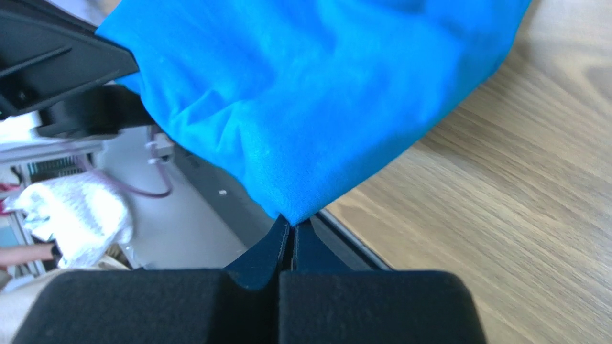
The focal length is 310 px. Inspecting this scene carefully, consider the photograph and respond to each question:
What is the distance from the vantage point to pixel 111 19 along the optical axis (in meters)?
0.179

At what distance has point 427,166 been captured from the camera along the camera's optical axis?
229 mm

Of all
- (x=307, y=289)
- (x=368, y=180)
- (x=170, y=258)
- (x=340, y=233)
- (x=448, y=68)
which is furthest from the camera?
(x=170, y=258)

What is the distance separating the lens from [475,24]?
0.548 ft

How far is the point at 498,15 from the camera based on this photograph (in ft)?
0.548

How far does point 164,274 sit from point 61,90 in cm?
21.7

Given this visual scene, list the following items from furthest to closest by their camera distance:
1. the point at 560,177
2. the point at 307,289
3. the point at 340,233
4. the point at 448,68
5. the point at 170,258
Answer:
the point at 170,258 → the point at 340,233 → the point at 560,177 → the point at 448,68 → the point at 307,289

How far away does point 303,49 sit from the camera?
0.177 meters

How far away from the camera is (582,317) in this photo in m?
0.187

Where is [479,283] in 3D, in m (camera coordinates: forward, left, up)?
(0.224, -0.125, -0.080)

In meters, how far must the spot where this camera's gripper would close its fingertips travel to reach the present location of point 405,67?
0.094

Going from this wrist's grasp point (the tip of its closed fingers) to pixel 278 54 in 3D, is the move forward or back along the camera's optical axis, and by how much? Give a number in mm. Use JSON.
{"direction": "forward", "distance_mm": 29}

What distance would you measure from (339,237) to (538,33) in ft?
0.710

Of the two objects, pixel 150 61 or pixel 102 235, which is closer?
pixel 150 61

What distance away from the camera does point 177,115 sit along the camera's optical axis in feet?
0.583

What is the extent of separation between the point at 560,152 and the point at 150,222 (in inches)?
26.86

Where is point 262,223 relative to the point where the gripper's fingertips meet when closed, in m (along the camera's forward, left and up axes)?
(0.234, 0.049, -0.041)

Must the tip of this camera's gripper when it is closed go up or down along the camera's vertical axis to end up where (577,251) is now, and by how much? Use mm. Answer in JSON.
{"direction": "down", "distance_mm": 25}

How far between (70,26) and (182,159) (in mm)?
322

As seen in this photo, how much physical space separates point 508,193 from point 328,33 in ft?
0.493

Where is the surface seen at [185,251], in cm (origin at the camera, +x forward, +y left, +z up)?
(55.8, 21.7, -14.0)

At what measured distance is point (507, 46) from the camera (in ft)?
0.565

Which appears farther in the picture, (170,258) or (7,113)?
(170,258)

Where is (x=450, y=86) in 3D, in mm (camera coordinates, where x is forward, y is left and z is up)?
(155, -72, 44)

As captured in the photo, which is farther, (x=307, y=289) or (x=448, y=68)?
(x=448, y=68)

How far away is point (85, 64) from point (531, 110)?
26.2 cm

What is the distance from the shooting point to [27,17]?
0.165m
